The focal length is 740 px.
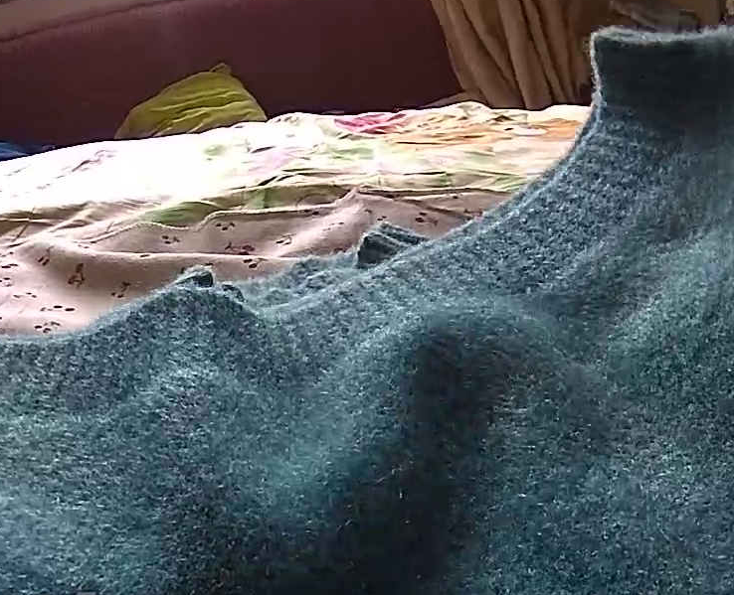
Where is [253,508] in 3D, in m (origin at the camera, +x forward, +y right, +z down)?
(0.163, -0.026, 0.048)

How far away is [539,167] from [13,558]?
55.6cm

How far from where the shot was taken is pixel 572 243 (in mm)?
223

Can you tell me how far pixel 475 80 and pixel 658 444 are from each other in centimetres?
187.9

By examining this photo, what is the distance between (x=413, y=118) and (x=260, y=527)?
0.93m

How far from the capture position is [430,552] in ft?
0.50

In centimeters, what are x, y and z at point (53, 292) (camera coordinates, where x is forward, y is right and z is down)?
(40.1, -17.9, -0.7)

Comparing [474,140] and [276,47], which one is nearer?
[474,140]

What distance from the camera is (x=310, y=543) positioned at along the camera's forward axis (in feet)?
0.51

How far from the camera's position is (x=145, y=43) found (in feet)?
6.31

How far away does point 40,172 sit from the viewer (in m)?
0.91

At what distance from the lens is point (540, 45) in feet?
6.07

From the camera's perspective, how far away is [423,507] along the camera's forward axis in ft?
0.52

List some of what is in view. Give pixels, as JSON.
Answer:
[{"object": "fuzzy teal sweater", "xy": [325, 441]}]

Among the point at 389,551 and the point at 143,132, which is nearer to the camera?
the point at 389,551

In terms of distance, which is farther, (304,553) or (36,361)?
(36,361)

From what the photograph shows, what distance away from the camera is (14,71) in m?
1.88

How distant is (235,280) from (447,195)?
0.19 m
